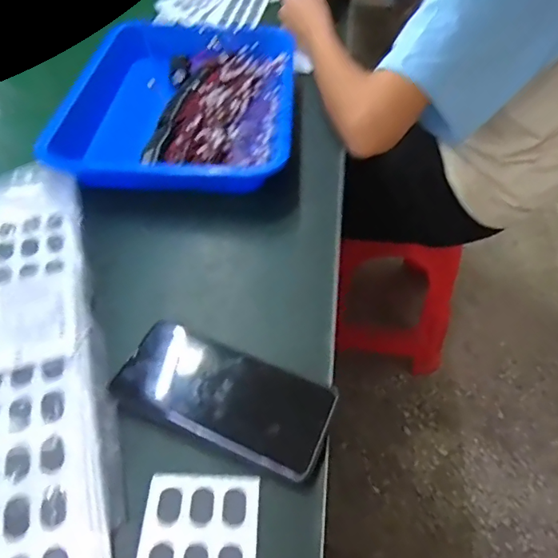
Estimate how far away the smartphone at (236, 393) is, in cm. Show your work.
Edge pixels: (128, 358), (324, 442)
Real size across the view ≈ 16.2 cm
Size in the image = √((324 - 128)² + (442 - 358)²) = 213 px
Focal length ≈ 490 px
Distance from the camera = focal length × real size / size in the image = 490 × 16.2 / 213 = 37.3 cm
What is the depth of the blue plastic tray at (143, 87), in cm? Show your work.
Edge pixels: (38, 137), (291, 148)
Real size across the view ≈ 32.7 cm
Size in the image = √((291 - 38)² + (148 - 137)²) = 253 px
Distance from the camera = focal length × real size / size in the image = 490 × 32.7 / 253 = 63.3 cm
